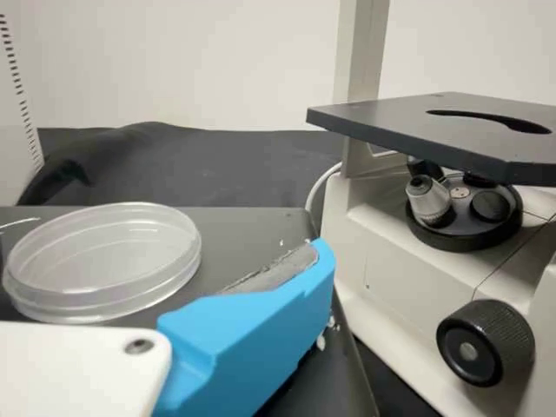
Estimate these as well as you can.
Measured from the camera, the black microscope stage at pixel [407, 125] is 26.1 centimetres away.
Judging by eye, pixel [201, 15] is 102.1 centimetres from the camera.
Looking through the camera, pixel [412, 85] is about 99.9 centimetres away.
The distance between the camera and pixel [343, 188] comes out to 37.0 centimetres.
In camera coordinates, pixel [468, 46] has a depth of 94.6 centimetres.
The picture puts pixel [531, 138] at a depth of 22.7 centimetres.
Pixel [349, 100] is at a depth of 37.1 centimetres.
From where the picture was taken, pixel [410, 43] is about 95.5 centimetres away.
